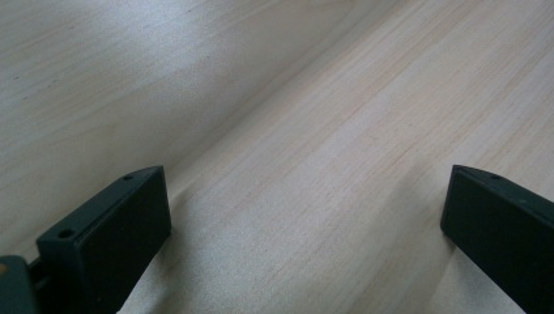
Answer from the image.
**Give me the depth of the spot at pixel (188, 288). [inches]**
It's 4.4 in away.

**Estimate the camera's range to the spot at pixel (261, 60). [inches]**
The spot at pixel (261, 60) sits about 6.2 in away.

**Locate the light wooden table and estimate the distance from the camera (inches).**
(293, 98), 5.8 in

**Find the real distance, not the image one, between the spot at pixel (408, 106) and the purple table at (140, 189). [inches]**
No purple table in view, so I can't say.

